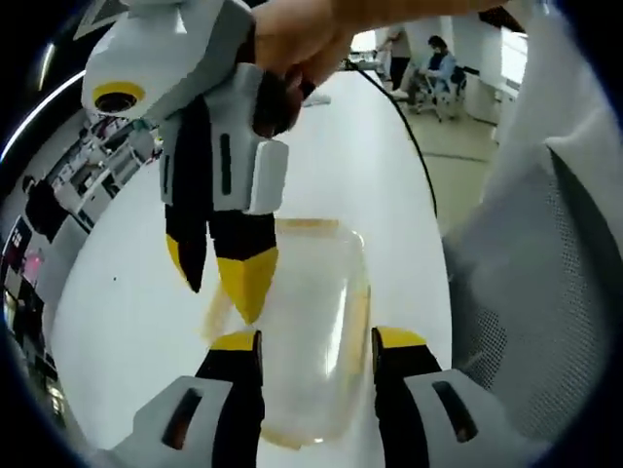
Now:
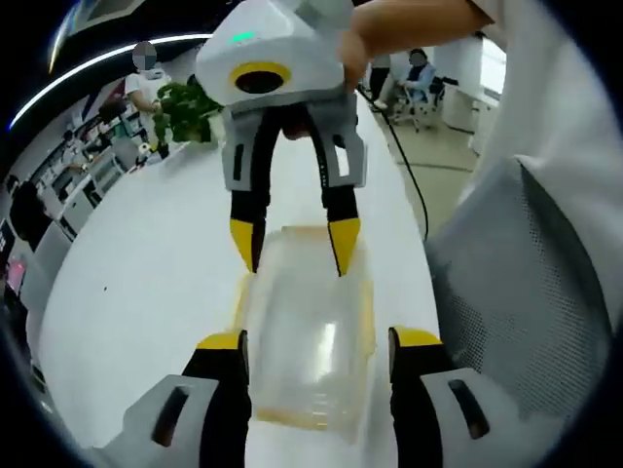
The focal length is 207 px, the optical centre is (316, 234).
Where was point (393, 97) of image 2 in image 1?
[414, 87]
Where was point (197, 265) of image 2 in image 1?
hidden
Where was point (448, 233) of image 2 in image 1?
[470, 228]
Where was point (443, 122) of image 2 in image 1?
[465, 112]
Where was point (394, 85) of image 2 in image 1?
[415, 74]
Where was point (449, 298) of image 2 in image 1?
[468, 301]
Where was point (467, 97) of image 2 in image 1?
[489, 88]
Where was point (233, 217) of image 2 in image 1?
moved
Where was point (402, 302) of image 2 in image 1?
[412, 307]
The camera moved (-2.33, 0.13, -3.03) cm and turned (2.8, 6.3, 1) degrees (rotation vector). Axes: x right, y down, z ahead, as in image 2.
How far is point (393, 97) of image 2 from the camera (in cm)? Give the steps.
In image 1: (414, 87)
Lens distortion: too large to triangulate
Depth ≈ 241.3 cm
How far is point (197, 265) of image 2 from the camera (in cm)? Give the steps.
In image 1: hidden, so can't triangulate
Depth ≈ 27.9 cm
